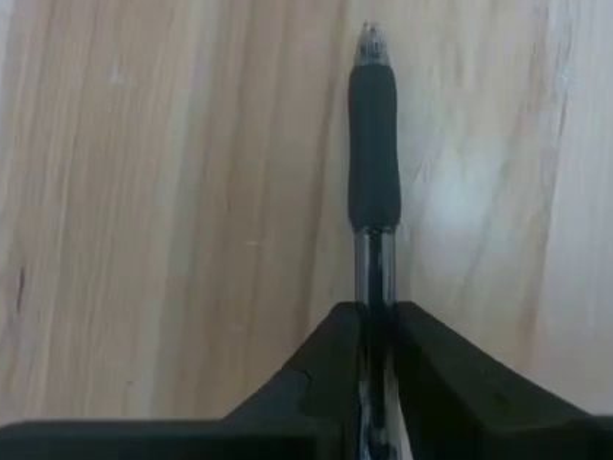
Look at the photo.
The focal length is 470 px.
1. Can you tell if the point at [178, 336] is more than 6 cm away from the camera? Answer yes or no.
Yes.
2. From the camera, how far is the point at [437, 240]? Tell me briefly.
Looks like 10.1 cm.
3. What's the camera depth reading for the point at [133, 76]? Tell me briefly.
The point at [133, 76] sits about 10.2 cm away.
